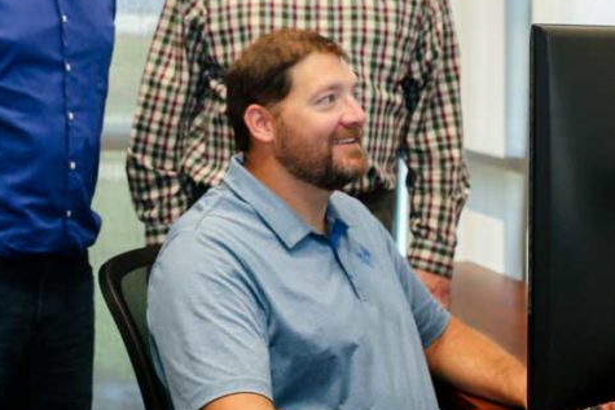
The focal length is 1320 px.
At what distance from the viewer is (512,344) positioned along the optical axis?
2.62 metres

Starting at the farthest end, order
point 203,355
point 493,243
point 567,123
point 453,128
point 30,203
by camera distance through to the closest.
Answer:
point 493,243
point 453,128
point 30,203
point 203,355
point 567,123

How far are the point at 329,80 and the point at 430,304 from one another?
0.42 metres

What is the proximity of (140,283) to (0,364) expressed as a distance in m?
0.50

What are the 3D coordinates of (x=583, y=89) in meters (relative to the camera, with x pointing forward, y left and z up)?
(1.24, -0.26, 0.11)

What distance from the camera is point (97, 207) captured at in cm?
425

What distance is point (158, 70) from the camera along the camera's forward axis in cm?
277

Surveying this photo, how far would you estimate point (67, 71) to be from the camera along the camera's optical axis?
8.04 feet

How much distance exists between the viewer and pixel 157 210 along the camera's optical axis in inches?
109

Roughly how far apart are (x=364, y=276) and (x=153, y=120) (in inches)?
33.7

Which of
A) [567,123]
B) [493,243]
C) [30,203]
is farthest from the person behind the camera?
[493,243]

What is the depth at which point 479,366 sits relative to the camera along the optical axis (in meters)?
2.13

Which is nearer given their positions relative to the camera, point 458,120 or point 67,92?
point 67,92

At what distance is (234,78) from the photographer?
2176 mm

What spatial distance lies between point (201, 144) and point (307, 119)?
0.74 meters

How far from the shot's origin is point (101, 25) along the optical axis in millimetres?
2558

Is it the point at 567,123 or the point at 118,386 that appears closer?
the point at 567,123

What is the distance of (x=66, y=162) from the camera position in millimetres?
2458

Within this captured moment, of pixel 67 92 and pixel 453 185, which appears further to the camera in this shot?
pixel 453 185

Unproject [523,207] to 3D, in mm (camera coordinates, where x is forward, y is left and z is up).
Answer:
(3742, -606, -6)

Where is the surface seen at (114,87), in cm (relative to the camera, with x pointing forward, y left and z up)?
(430, 64, 39)

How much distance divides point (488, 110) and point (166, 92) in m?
1.59

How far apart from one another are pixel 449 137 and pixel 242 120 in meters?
0.87
